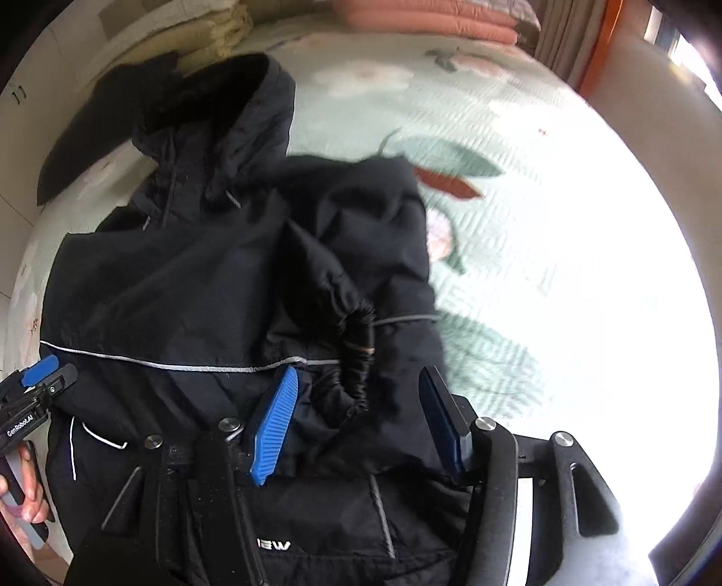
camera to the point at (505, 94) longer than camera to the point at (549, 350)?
Yes
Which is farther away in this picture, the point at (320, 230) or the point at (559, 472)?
point at (320, 230)
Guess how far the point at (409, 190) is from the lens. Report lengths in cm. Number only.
19.9
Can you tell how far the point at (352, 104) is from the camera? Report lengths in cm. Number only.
34.0
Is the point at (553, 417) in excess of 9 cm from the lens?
Yes
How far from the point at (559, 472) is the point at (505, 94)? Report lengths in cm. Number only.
64.2
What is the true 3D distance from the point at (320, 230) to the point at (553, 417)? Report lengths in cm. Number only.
25.0
